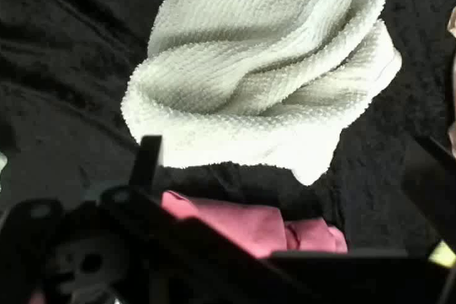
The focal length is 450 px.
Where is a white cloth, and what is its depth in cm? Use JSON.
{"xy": [273, 60], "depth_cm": 29.9}
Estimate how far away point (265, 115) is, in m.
0.306
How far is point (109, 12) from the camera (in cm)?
33.9
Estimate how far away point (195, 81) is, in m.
0.308
